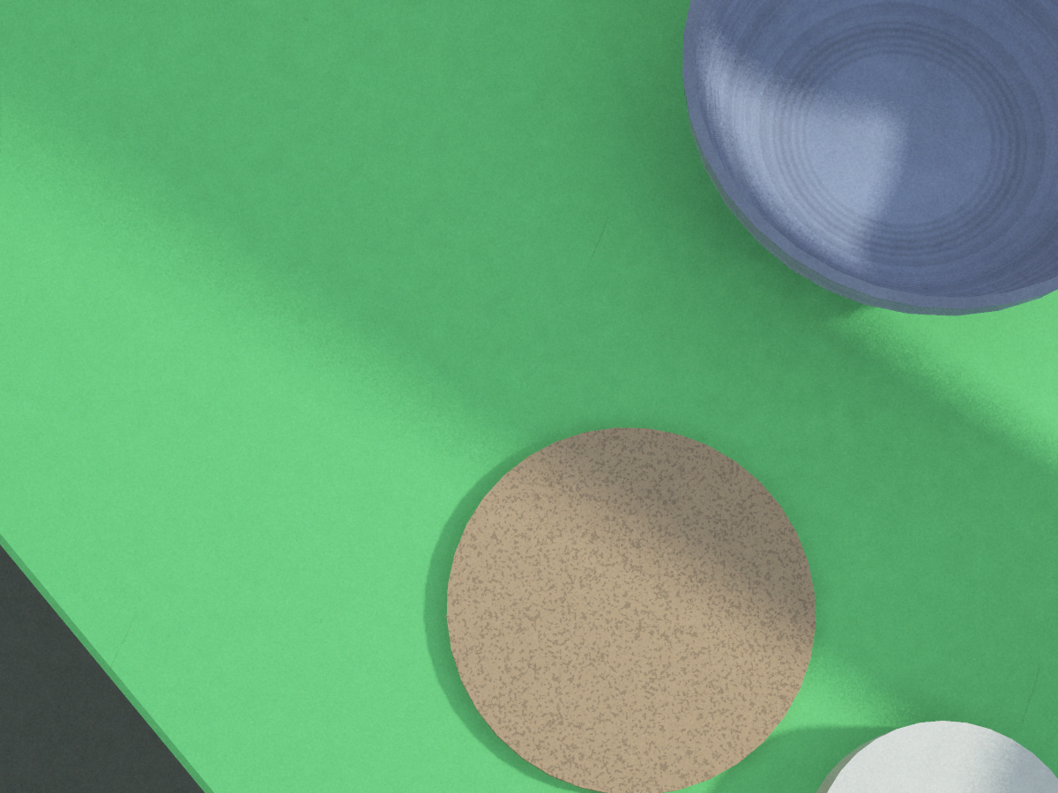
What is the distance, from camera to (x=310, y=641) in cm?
45.9

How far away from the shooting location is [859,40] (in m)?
0.506

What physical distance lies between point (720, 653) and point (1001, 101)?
0.597 feet

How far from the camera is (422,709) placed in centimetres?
45.5

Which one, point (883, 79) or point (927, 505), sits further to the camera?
point (883, 79)

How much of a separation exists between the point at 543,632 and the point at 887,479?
104 millimetres

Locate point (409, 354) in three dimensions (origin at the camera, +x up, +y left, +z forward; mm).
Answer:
(12, 33, 482)

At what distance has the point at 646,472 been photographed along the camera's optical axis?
1.541 ft

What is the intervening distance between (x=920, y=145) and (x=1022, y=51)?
4.1 centimetres

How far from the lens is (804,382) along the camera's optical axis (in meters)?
0.482

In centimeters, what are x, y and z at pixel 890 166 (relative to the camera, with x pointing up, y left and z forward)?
(6.6, -10.4, 49.6)

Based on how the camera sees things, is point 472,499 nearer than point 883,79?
Yes

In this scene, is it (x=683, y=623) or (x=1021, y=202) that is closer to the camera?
(x=683, y=623)

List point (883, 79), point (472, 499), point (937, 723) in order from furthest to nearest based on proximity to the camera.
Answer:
1. point (883, 79)
2. point (472, 499)
3. point (937, 723)

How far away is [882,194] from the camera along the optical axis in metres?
0.493

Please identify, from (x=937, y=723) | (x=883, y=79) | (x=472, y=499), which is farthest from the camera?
(x=883, y=79)

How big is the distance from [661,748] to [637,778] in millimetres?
10

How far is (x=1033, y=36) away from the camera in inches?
19.58

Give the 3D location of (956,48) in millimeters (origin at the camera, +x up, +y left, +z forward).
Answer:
(102, -125, 506)

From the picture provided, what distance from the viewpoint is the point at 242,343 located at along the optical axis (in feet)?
1.581

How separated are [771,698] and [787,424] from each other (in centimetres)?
7.6

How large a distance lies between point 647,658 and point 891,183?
15.4 cm

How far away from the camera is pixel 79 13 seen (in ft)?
1.669
